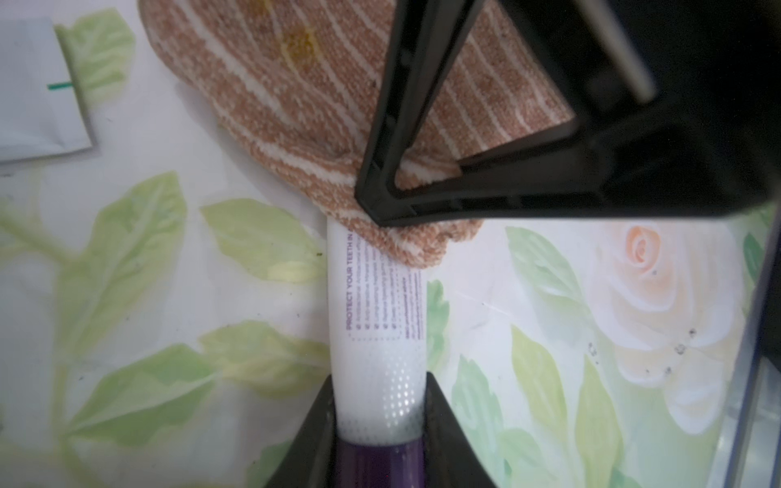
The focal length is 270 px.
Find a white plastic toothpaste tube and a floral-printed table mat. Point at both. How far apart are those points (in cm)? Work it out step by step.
White plastic toothpaste tube: at (376, 330), depth ≈ 8.3 cm
Floral-printed table mat: at (127, 274), depth ≈ 8.7 cm
Difference across the image ≈ 8.1 cm
Depth difference = 8.7 - 8.3 = 0.4 cm
Straight-line distance = sqrt(difference across the image^2 + depth difference^2) = sqrt(8.1^2 + 0.4^2) = 8.1 cm
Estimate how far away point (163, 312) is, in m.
0.088
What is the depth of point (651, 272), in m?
0.154
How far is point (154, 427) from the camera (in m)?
0.081
